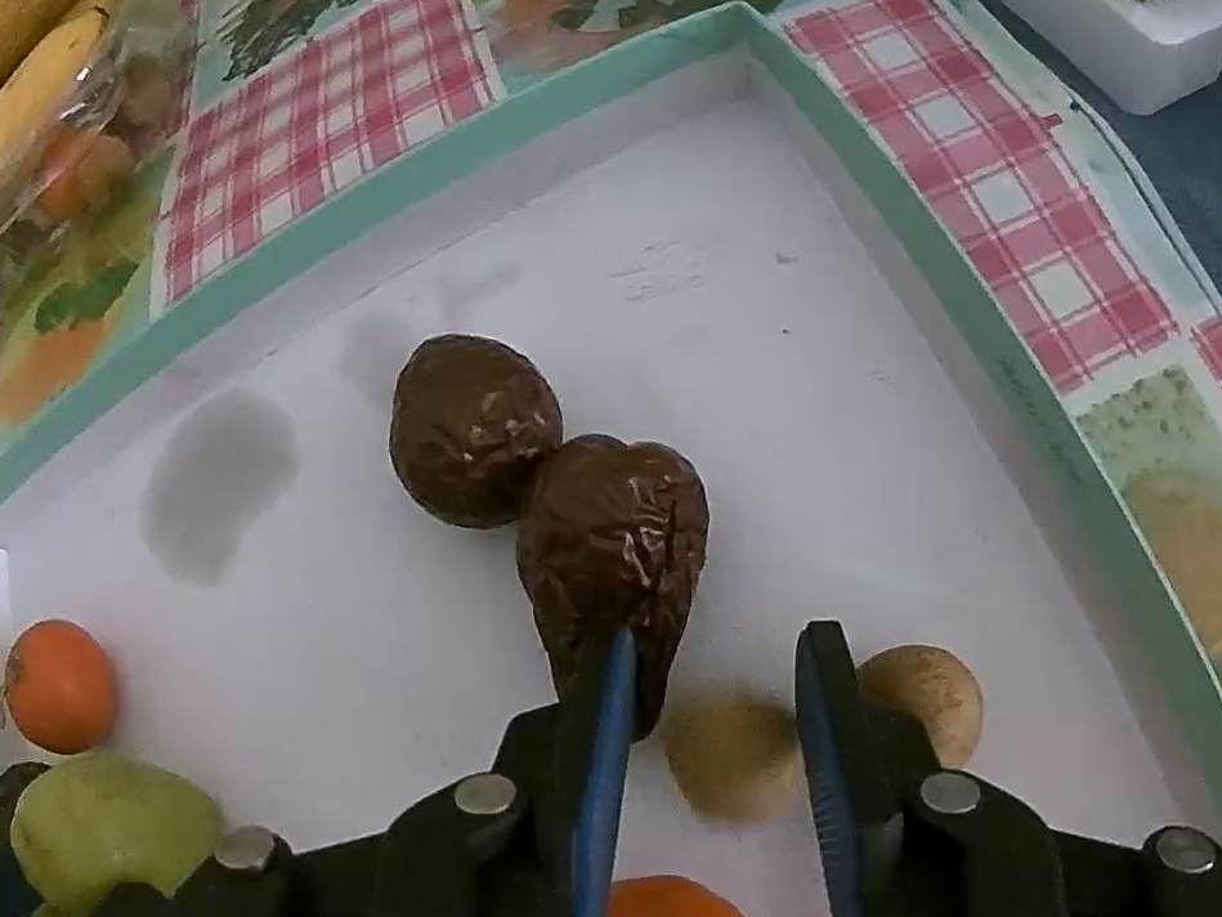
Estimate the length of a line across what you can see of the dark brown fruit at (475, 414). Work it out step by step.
Real span ≈ 3.5 cm
Edge pixels: (423, 507), (513, 349)
Span in the image = sqrt((513 - 423)^2 + (507 - 349)^2) = 182 px
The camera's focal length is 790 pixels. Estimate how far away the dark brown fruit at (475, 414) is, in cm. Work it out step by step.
Depth = focal length * real span / span in the image = 790 * 3.5 / 182 = 15.2 cm
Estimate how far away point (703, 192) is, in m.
0.180
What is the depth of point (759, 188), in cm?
17.8
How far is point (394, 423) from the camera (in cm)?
14.8
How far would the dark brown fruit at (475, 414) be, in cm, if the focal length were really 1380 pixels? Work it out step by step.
Depth = focal length * real span / span in the image = 1380 * 3.5 / 182 = 26.5 cm
